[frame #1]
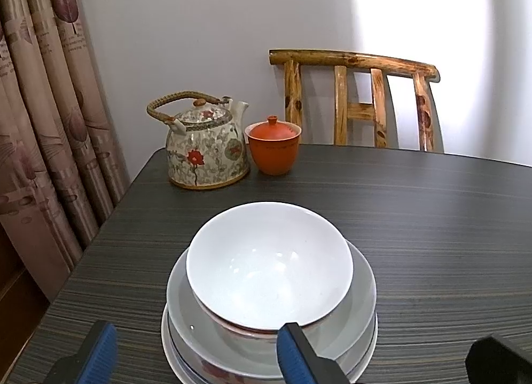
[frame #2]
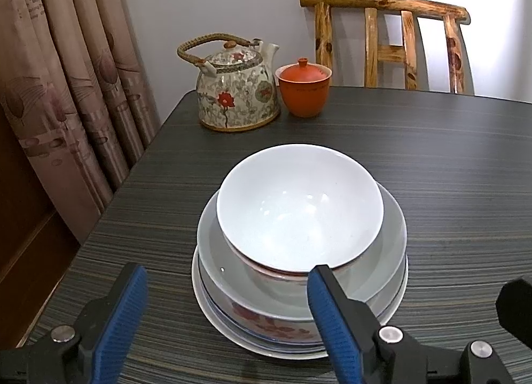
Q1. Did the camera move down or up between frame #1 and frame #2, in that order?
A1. Down

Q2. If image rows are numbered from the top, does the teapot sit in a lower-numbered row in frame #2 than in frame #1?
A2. Yes

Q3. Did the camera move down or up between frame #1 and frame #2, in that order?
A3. Down

